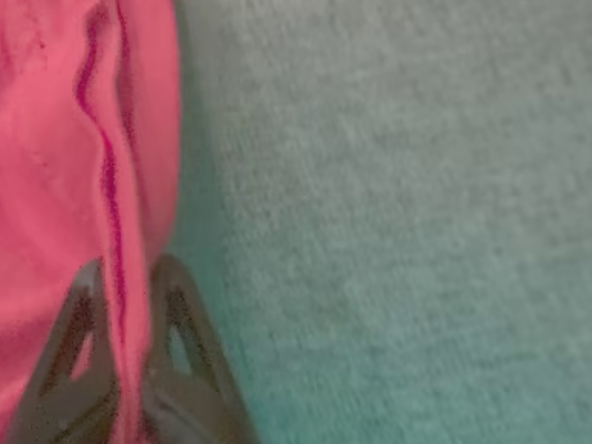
[request] Is the spot at pixel (566,267) in front of the spot at pixel (133,325), as seen from the camera?
[reply] no
[request] Is the spot at pixel (520,424) in front of the spot at pixel (344,100), as seen from the camera?
[reply] yes
[request] Q: distance between the spot at pixel (344,100) and the spot at pixel (566,267) in meters? Digits only.
[reply] 0.046
[request] Give the depth of the spot at pixel (569,150) relative to the camera. Use meters. Digits only.
[reply] 0.138
[request] What's the range from the camera to the spot at pixel (288,291) in meters? Digits only.
[reply] 0.130
[request] Tell me if the spot at pixel (523,118) is nearer to the camera than 0.1 meters.
[reply] no
[request] How far apart, point to point, are the spot at pixel (520,424) and the spot at pixel (569,150) in meters? Digits only.
[reply] 0.046
